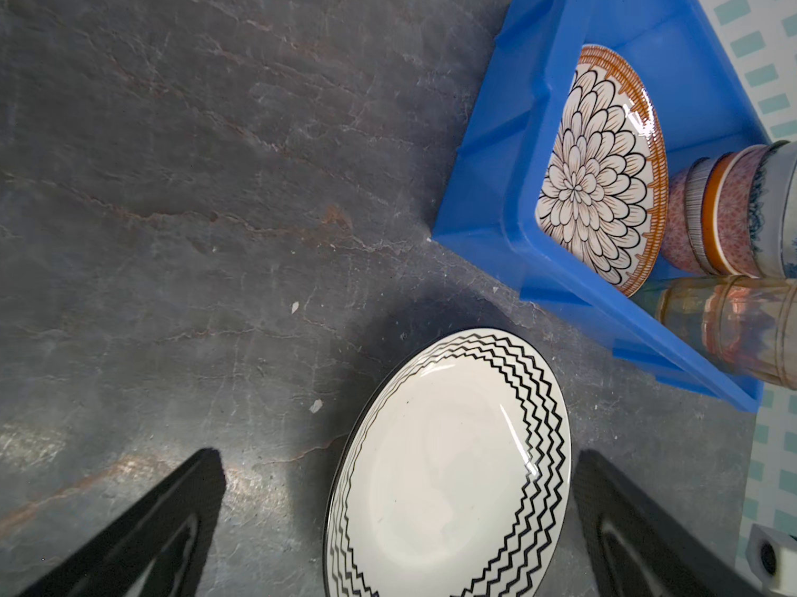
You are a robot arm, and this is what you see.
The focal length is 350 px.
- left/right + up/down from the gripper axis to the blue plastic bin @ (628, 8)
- The alignment correction needed for the blue plastic bin @ (628, 8) in the end effector's frame is 0.191 metres right and 0.136 metres up.
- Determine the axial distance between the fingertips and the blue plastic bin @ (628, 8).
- Projected onto the approach axis, the distance from the fingertips to the blue plastic bin comes to 0.275 metres.
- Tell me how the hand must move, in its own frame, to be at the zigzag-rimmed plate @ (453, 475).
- To bring the fingertips to the zigzag-rimmed plate, the gripper must move 0.045 metres right, 0.152 metres down and 0.106 metres forward.
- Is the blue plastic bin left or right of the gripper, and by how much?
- Measured sideways from the fingers, the position of the blue plastic bin is 0.191 metres right.
